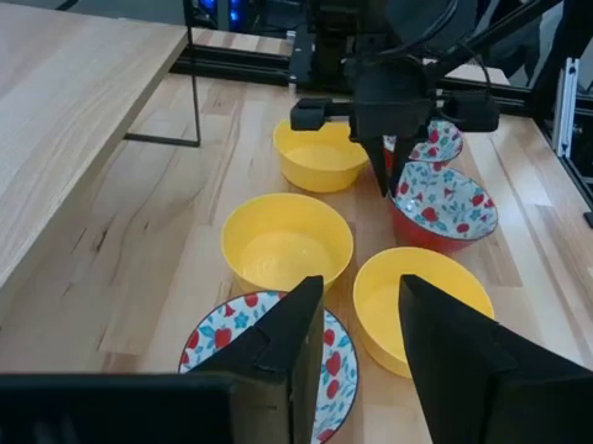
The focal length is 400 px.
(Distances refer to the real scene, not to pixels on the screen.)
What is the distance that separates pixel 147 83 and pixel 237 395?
0.352 meters

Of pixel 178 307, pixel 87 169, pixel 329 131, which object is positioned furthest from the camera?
pixel 329 131

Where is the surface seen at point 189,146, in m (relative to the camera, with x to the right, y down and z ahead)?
(-0.136, -0.098, 0.528)

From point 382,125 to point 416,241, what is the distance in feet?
0.472

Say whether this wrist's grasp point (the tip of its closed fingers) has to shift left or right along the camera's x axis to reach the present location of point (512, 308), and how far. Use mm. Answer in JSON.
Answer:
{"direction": "right", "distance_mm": 196}

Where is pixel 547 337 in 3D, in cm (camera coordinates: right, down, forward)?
(24.0, 11.0, 35.9)

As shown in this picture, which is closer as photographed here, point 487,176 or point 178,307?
point 178,307

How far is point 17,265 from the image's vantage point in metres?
0.207

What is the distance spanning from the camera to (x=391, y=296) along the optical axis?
37.6 cm

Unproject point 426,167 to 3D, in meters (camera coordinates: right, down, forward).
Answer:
(0.148, -0.062, 0.444)

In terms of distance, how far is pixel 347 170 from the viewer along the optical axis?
44.8cm

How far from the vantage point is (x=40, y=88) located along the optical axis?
322 millimetres

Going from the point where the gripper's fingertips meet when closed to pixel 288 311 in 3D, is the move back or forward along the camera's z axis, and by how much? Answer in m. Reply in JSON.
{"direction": "back", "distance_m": 0.027}

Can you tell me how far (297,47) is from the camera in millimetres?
701

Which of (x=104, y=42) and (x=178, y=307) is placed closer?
(x=178, y=307)

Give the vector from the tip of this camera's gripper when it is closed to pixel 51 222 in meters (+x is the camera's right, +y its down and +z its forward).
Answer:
(-0.153, -0.020, 0.121)

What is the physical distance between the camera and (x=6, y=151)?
26.6 centimetres

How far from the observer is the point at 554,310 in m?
0.381

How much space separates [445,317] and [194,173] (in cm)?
44.8

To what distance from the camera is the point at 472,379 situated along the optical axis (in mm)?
63

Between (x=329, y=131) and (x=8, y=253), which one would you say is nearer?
(x=8, y=253)

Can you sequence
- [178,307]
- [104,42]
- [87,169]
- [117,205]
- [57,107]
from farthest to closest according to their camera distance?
[117,205] → [104,42] → [178,307] → [57,107] → [87,169]

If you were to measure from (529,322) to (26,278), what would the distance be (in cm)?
40.3

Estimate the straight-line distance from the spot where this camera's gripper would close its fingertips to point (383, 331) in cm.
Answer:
26.2

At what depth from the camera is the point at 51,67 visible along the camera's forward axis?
1.132 feet

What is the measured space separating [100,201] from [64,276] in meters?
0.100

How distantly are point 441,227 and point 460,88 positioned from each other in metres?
0.361
